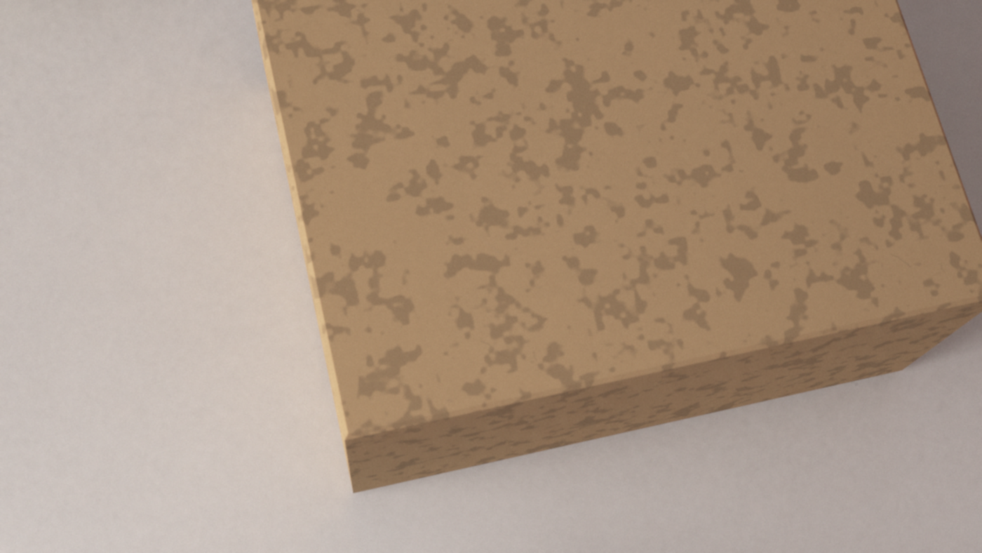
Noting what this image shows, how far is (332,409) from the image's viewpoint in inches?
11.39

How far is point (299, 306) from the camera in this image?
0.30m

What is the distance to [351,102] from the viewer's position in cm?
25.2

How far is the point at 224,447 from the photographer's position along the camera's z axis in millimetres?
286

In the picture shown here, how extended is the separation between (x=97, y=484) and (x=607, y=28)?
0.434 ft

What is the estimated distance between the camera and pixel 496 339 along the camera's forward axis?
0.24 meters

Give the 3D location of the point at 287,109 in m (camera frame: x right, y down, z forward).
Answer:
(-0.036, -0.029, 0.251)

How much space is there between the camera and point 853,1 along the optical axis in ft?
0.87

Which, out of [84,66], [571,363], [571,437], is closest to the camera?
[571,363]

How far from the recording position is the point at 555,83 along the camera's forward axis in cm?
25.6

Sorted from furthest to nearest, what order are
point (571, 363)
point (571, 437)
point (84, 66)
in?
point (84, 66) > point (571, 437) > point (571, 363)

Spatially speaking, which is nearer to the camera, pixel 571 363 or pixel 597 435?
pixel 571 363

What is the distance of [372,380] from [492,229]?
0.03 m

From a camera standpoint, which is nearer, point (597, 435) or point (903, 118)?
point (903, 118)

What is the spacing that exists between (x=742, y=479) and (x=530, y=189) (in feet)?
0.27

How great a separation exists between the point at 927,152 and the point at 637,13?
58mm

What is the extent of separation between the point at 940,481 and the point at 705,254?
8.5 cm

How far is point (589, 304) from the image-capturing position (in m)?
0.24

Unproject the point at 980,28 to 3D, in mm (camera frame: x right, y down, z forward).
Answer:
(111, -56, 326)

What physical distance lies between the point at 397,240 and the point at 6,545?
0.335ft

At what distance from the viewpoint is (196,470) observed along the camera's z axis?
0.931 feet

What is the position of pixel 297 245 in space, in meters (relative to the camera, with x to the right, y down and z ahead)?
(-0.041, -0.007, 0.300)
